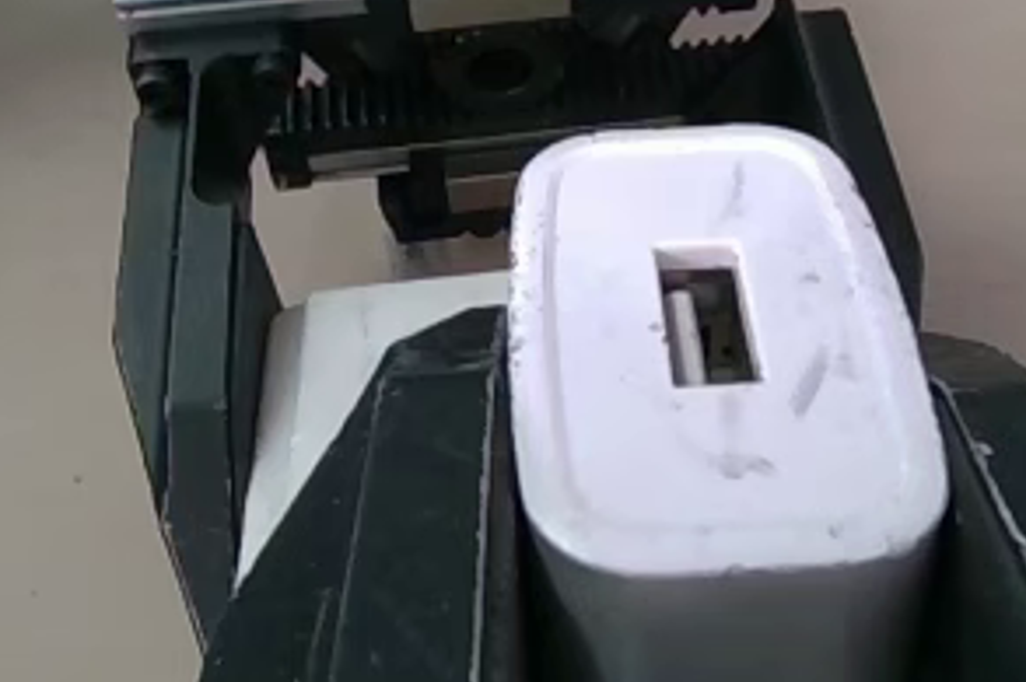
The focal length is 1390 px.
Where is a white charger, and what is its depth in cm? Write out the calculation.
Pixel: (726, 445)
Edges: (539, 566), (931, 539)
Apparent size = sqrt((931 - 539)^2 + (566 - 539)^2) = 393 px
Physical size: about 1.9 cm
Depth = focal length * physical size / apparent size = 1390 * 1.9 / 393 = 6.7 cm
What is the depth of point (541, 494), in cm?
6.9
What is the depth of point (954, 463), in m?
0.073
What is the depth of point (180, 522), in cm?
12.6
